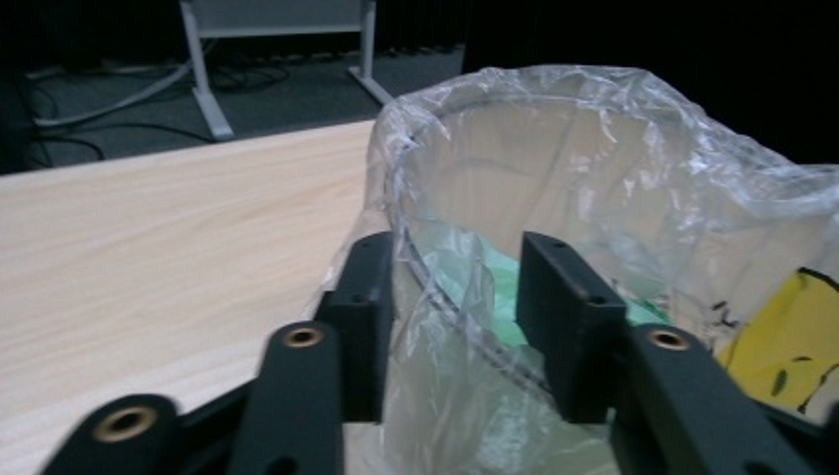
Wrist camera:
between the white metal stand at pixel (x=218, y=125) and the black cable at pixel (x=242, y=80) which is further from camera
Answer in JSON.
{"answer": "black cable"}
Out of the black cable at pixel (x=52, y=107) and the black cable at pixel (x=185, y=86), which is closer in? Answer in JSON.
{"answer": "black cable at pixel (x=52, y=107)"}
